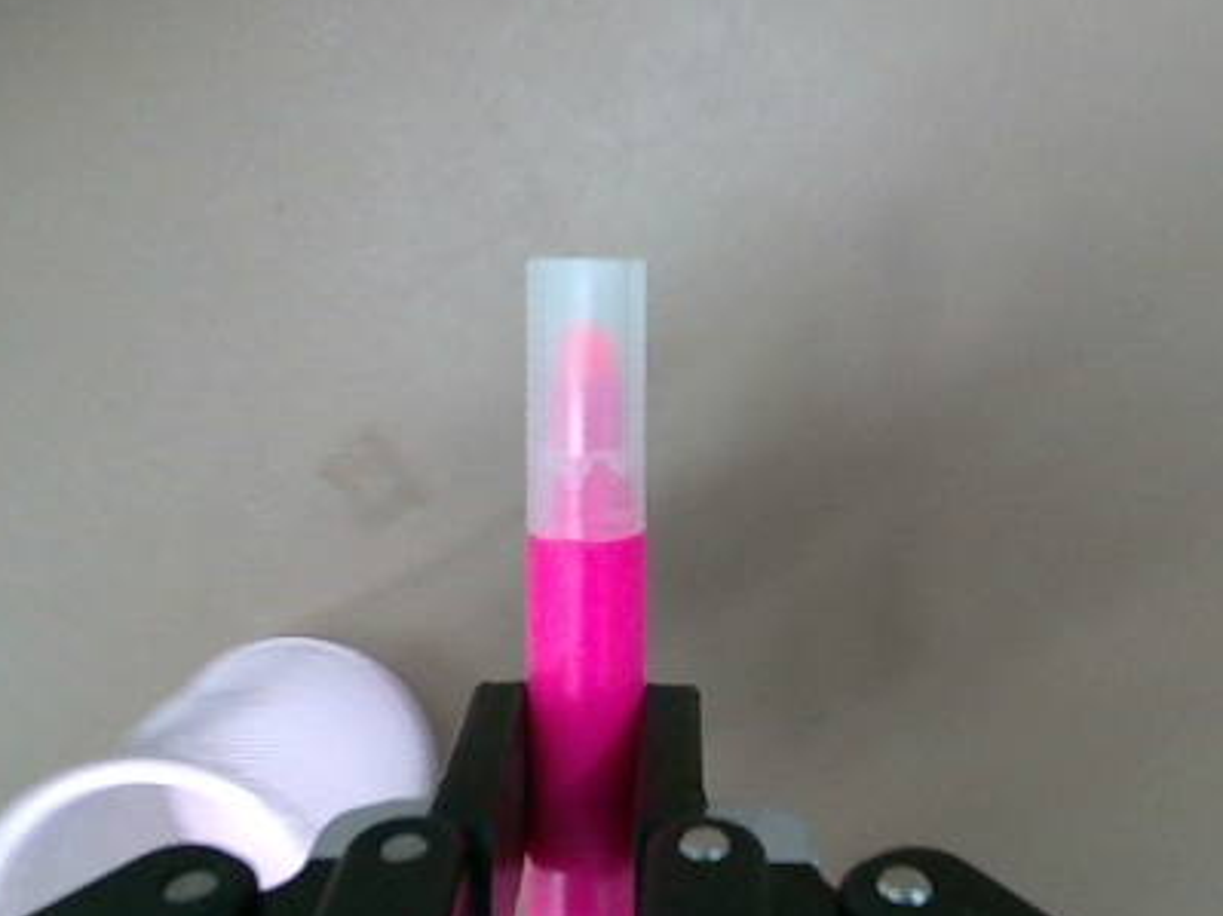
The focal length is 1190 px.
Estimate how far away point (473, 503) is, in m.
0.358
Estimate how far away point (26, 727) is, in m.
0.368
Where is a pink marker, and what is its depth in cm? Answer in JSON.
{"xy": [580, 301], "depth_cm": 15.3}
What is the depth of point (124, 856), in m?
0.337
